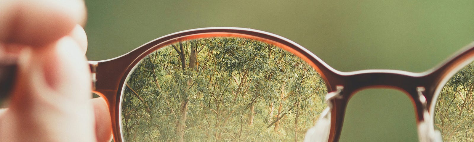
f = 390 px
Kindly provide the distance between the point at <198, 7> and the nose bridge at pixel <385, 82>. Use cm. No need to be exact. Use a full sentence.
The estimated distance from the nose bridge at pixel <385, 82> to the point at <198, 7> is 6 cm.
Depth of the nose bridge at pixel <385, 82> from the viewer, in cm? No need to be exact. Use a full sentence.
From where the picture was taken, the nose bridge at pixel <385, 82> is about 8 cm away.
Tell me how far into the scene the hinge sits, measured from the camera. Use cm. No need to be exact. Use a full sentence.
From the lens, the hinge is about 8 cm away.
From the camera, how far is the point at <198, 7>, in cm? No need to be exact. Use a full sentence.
The depth of the point at <198, 7> is 11 cm.
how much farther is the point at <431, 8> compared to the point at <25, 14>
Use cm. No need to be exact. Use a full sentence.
The front-to-back separation from the point at <25, 14> back to the point at <431, 8> is 6 cm.
